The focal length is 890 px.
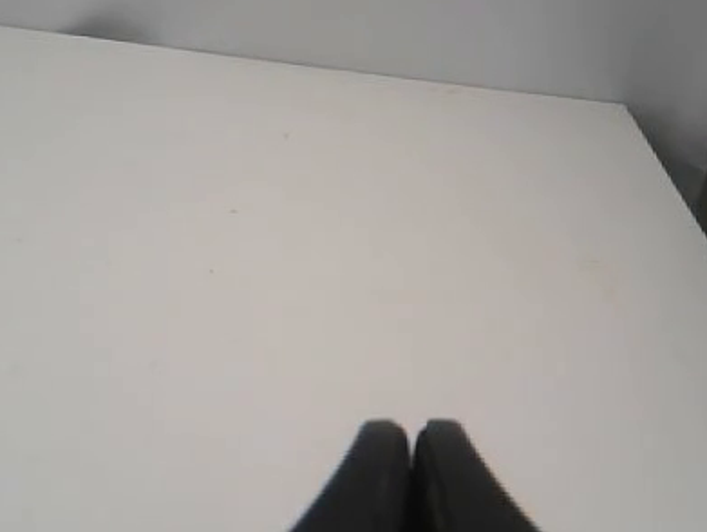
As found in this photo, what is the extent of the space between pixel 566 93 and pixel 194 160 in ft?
1.083

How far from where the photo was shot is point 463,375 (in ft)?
1.411

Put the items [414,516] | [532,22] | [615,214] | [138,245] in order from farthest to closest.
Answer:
[532,22]
[615,214]
[138,245]
[414,516]

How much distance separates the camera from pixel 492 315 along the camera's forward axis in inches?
18.69

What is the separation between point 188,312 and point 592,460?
0.675ft

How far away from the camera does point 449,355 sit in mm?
441

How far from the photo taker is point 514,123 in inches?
26.95

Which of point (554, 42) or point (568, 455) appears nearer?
point (568, 455)

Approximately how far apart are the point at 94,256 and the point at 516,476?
0.811ft

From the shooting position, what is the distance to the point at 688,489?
384 millimetres

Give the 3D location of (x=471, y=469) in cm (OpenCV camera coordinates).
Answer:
(1.3, 2.3, 10.0)

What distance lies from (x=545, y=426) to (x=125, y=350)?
0.647 ft

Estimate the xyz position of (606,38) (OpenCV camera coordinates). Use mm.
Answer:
(201, -180, 706)

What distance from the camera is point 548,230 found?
556 millimetres

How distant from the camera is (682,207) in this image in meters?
0.603

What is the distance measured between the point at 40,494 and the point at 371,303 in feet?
0.629

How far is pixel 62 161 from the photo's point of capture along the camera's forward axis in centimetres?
55.2

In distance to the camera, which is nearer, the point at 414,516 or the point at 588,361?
the point at 414,516

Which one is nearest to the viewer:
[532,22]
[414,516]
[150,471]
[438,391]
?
[414,516]

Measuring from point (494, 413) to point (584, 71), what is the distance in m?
0.406

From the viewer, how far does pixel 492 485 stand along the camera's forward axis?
0.096 meters

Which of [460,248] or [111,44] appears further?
[111,44]

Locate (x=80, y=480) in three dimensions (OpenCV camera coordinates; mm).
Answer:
(-106, 84, 353)
